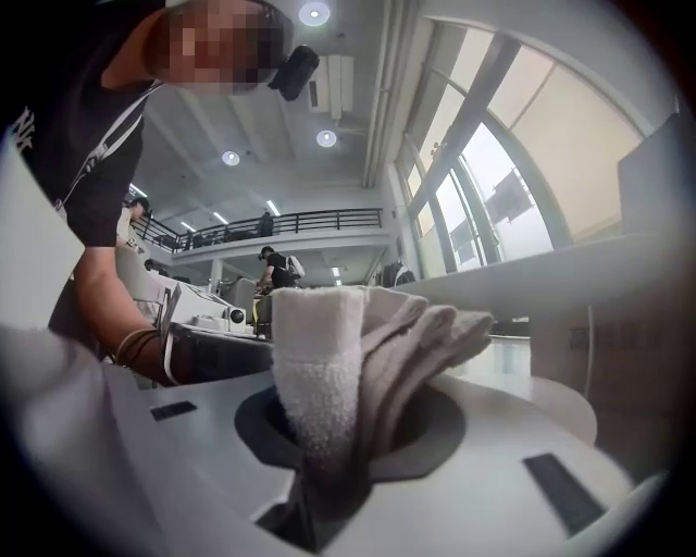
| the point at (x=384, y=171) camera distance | 433 centimetres |
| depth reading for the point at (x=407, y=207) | 365 centimetres |
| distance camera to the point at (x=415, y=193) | 314 centimetres |
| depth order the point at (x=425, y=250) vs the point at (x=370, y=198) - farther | the point at (x=370, y=198) |
